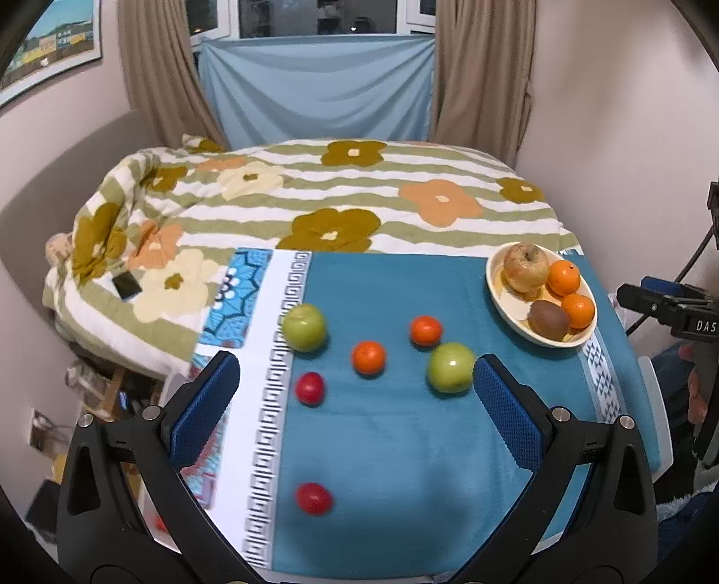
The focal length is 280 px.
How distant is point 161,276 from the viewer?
64.0 centimetres

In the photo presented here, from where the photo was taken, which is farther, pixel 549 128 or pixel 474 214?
pixel 549 128

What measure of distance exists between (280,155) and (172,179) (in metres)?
0.486

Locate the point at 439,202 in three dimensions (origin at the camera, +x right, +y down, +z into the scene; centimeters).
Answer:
(26.9, -23.7, 86.6)

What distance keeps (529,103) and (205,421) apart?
162.4 centimetres

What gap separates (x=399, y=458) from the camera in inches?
8.79

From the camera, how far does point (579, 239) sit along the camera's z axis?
2.850ft

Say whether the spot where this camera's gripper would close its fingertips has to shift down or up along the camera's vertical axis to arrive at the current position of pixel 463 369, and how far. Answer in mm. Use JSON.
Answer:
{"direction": "down", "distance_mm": 58}

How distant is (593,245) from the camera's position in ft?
2.590

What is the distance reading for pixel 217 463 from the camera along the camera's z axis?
0.206 meters

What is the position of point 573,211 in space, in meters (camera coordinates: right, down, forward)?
(0.920, -0.269, 0.894)

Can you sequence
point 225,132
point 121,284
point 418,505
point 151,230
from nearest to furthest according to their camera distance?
point 418,505 < point 121,284 < point 151,230 < point 225,132

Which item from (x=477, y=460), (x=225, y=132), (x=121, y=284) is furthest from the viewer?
(x=225, y=132)

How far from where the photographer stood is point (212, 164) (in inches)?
40.24

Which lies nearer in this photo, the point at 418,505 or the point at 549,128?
the point at 418,505

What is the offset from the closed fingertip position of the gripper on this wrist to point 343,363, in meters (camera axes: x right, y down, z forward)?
(-0.016, 0.065, 0.170)

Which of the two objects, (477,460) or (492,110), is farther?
(492,110)

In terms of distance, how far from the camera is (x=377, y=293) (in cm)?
37.3

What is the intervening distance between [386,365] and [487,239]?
0.607 metres

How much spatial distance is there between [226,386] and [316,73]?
5.145ft

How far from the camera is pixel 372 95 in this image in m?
1.289

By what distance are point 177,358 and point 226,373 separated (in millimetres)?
539

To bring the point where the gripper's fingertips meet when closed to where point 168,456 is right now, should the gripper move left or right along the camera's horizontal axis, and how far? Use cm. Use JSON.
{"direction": "left", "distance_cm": 5.2}

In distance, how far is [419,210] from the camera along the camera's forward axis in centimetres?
83.2

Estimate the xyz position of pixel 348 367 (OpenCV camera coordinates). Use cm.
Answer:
(-1.0, 10.3, 29.6)

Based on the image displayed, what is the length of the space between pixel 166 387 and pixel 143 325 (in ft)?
1.397

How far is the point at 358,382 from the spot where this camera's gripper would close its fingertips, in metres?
0.174
